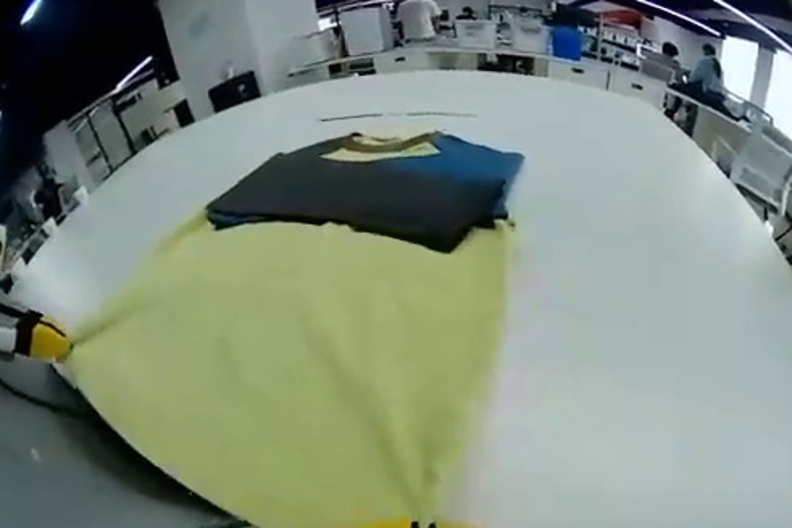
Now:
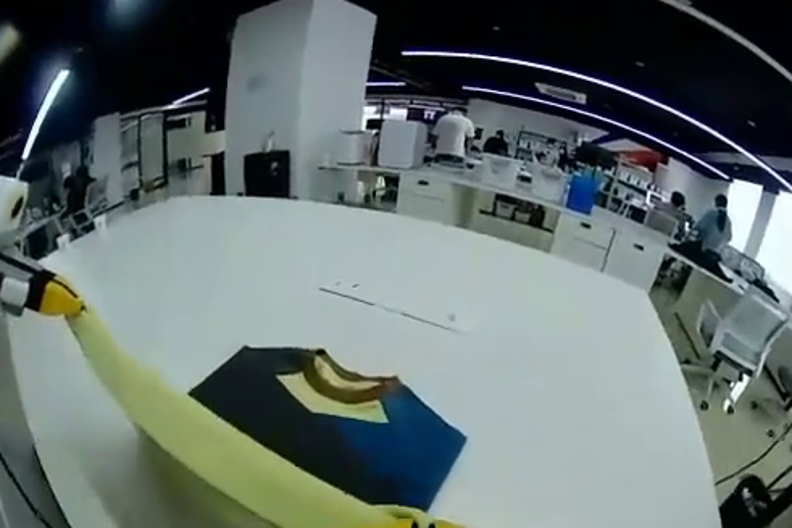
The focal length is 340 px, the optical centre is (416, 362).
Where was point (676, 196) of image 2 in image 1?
[668, 47]
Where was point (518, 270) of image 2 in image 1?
[520, 86]
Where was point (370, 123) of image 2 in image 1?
[328, 29]
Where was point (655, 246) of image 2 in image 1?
[654, 86]
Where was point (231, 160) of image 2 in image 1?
[196, 102]
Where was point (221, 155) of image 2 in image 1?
[184, 103]
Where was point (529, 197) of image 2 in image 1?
[512, 52]
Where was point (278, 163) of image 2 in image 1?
[245, 85]
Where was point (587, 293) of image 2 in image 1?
[595, 98]
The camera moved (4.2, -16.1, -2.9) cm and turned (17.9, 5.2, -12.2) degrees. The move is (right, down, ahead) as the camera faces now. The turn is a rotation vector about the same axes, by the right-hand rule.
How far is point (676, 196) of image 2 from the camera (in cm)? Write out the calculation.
Match in image 1: (668, 47)
Lens distortion: too large to triangulate
Depth by eye ~ 318.3 cm
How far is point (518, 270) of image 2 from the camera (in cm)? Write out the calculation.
Match in image 1: (520, 86)
Lens distortion: too large to triangulate
Depth by eye ~ 82.1 cm
